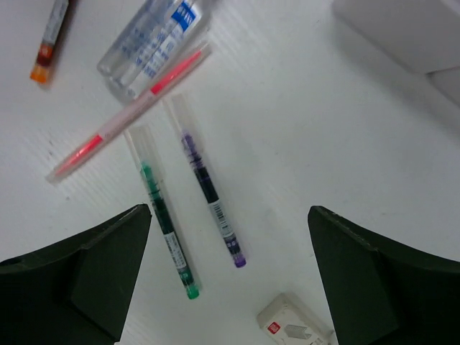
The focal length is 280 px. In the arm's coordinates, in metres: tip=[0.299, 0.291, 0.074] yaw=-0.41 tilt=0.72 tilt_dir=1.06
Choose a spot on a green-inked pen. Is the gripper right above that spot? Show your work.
Green-inked pen: at (139, 136)
Going straight down, the gripper lands at: (221, 186)
Offset right in the image ≈ -0.060 m
Offset up in the image ≈ 0.037 m
Image right, in the arm's axes = (cos(yaw), sin(yaw)) = (cos(-0.41), sin(-0.41)) = (0.917, -0.399)
Image up, in the arm's axes = (-sin(yaw), cos(yaw)) = (0.399, 0.917)
Move = offset right × image right + offset up × image up = -0.060 × (0.917, -0.399) + 0.037 × (0.399, 0.917) = (-0.040, 0.058) m
New position = tip + move = (0.299, 0.291) + (-0.040, 0.058) = (0.259, 0.349) m
Length of the move = √((-0.040)² + 0.058²) = 0.070 m
Lined up (within 0.02 m)? 0.070 ≥ 0.02, so no
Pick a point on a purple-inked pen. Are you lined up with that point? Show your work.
Purple-inked pen: at (180, 108)
Going straight down, the gripper lands at: (221, 186)
Offset right in the image ≈ -0.030 m
Offset up in the image ≈ 0.058 m
Image right, in the arm's axes = (cos(yaw), sin(yaw)) = (cos(-0.41), sin(-0.41)) = (0.917, -0.399)
Image up, in the arm's axes = (-sin(yaw), cos(yaw)) = (0.399, 0.917)
Move = offset right × image right + offset up × image up = -0.030 × (0.917, -0.399) + 0.058 × (0.399, 0.917) = (-0.004, 0.065) m
New position = tip + move = (0.299, 0.291) + (-0.004, 0.065) = (0.295, 0.356) m
Length of the move = √((-0.004)² + 0.065²) = 0.065 m
Lined up (within 0.02 m)? 0.065 ≥ 0.02, so no
